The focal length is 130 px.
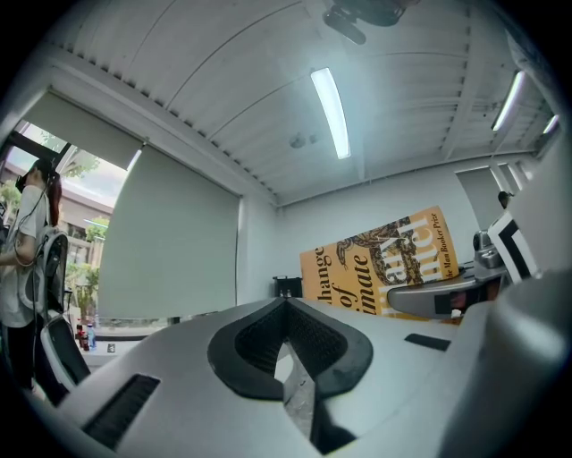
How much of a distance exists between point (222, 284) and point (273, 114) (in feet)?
7.865

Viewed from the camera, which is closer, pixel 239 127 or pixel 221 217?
pixel 239 127

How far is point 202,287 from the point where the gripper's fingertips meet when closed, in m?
1.887

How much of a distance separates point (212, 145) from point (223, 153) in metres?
0.227

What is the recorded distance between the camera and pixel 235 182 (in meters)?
2.231

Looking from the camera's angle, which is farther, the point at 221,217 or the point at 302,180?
the point at 302,180

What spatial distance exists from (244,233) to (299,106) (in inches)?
78.15

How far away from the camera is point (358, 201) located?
2464mm

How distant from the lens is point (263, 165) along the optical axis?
2219 mm

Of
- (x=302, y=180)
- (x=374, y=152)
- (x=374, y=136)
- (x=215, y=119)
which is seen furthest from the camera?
(x=302, y=180)

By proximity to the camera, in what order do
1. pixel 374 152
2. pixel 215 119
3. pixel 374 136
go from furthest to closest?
pixel 374 152, pixel 374 136, pixel 215 119

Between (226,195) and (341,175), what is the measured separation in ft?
7.374

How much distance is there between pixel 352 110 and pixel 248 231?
2.332m

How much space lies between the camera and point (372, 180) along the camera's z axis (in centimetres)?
242.0

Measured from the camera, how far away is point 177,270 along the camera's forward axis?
1.271 metres

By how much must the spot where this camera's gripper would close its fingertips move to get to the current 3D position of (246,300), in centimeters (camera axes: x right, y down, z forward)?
(-59.2, 101.7, 175.2)

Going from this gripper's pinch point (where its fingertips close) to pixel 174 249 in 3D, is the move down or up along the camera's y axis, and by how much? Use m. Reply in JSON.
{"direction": "down", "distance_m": 0.173}

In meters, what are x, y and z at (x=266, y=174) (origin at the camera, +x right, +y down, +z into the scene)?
(-0.343, -1.039, 2.440)

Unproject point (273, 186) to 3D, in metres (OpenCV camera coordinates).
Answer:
(-0.233, -0.922, 2.800)

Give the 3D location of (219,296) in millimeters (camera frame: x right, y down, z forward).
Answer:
(-927, 952, 1688)

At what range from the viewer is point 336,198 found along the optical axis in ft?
8.874

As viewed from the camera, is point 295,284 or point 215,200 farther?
point 295,284

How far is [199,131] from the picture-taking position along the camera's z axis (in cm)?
142.3

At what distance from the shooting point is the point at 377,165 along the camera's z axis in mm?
2164

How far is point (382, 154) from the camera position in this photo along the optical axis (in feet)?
6.238

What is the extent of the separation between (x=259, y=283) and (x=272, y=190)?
6.363 feet

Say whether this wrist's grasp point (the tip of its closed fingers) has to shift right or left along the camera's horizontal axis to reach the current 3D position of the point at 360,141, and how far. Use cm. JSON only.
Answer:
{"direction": "right", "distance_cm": 109.3}
